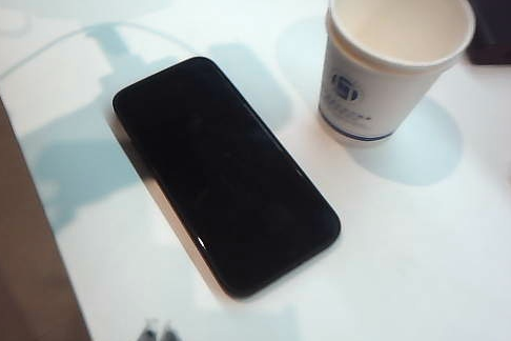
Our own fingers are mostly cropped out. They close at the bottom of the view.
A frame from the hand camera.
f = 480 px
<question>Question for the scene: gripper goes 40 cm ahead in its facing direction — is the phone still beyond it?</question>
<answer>no</answer>
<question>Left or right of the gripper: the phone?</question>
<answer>Hmm, right.</answer>
